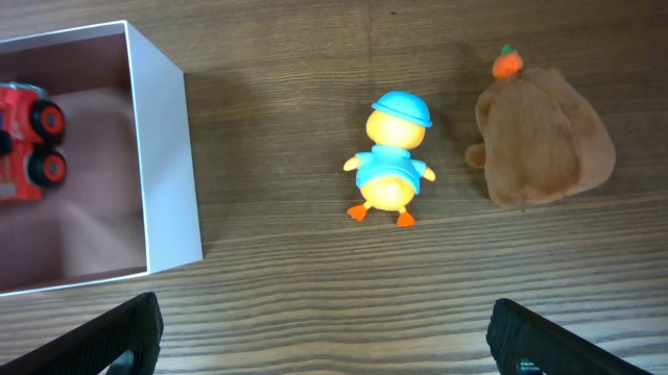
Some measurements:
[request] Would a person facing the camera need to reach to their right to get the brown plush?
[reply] no
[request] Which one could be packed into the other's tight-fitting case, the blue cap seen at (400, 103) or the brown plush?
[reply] the blue cap
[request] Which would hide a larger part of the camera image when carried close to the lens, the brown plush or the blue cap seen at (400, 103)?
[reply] the brown plush
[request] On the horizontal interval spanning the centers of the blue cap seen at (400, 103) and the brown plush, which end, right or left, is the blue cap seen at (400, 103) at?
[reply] left
